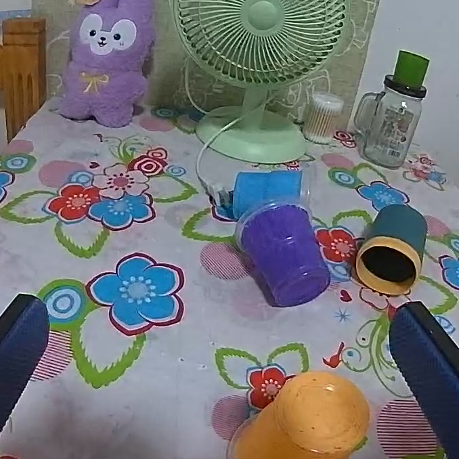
orange cup (x, y) - (303, 439)
green desk fan (x, y) - (263, 32)
purple cup position in the image - (284, 257)
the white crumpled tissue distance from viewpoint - Not in view.
the small swab box z-depth - 26.5 in.
